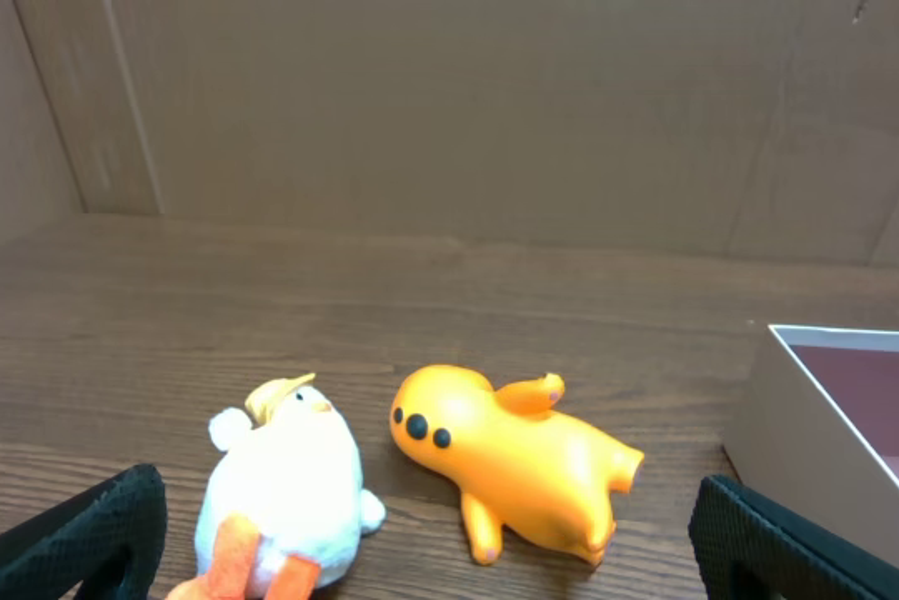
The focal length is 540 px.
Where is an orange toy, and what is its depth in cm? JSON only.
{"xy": [523, 459], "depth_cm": 26.3}
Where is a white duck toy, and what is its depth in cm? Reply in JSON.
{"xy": [285, 490], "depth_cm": 23.0}
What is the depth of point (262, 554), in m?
0.22
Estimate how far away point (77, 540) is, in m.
0.07
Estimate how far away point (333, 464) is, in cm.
25.7
